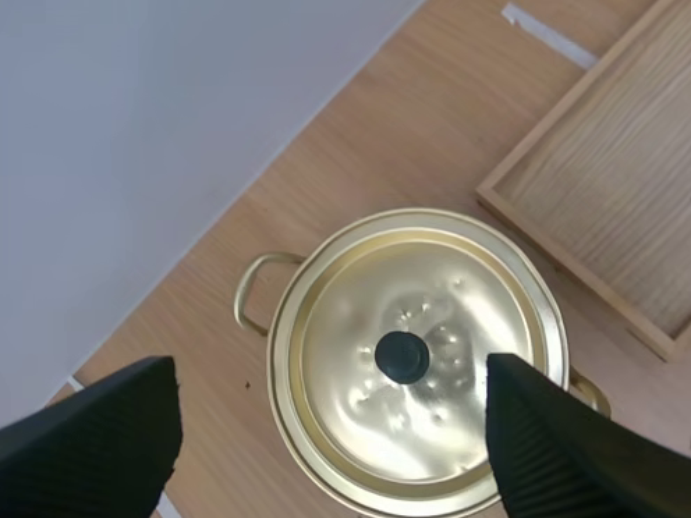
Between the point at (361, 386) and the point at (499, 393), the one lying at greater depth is the point at (361, 386).
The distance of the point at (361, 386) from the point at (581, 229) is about 177 mm.
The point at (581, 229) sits 347 mm from the camera.
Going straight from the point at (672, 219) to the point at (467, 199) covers 135 mm.
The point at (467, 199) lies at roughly 386 mm from the camera.
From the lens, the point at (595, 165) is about 352 mm away.
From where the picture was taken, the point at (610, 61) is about 348 mm away.
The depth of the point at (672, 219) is 329 mm.
